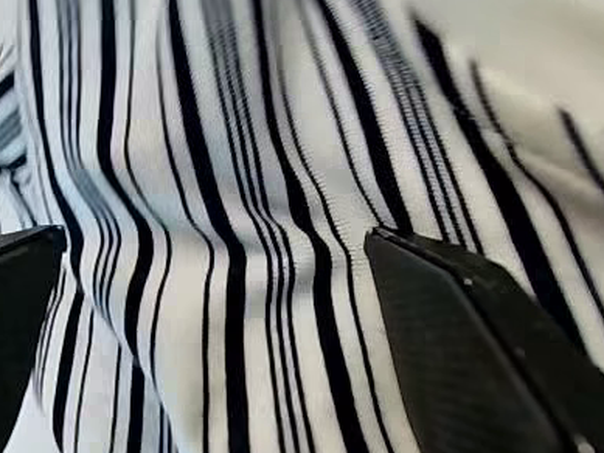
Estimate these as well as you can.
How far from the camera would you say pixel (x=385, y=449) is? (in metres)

From the viewpoint of this photo, pixel (x=385, y=449) is 0.101 metres away.

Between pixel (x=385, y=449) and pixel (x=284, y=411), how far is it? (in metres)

Between pixel (x=284, y=411) and pixel (x=385, y=449), the distance is 0.023 metres.

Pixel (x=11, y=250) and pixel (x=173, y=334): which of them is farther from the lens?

Checking pixel (x=11, y=250) against pixel (x=173, y=334), the farther from the camera turns out to be pixel (x=173, y=334).

